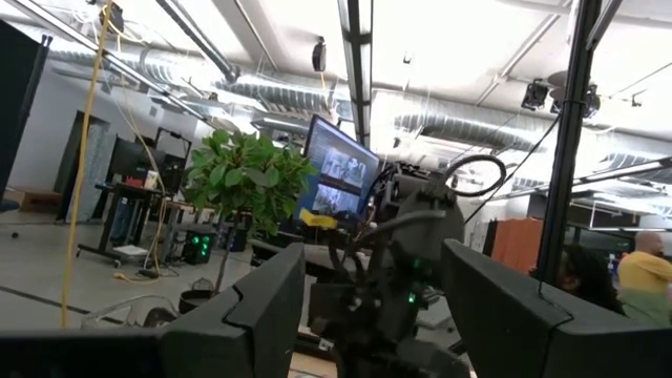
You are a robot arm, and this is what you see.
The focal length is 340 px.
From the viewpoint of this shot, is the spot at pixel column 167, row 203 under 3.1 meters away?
no

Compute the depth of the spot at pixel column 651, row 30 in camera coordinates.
2.62 meters

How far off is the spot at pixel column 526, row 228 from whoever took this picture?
4.28 meters

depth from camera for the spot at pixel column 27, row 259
3.38 meters

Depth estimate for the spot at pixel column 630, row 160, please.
3.64 meters

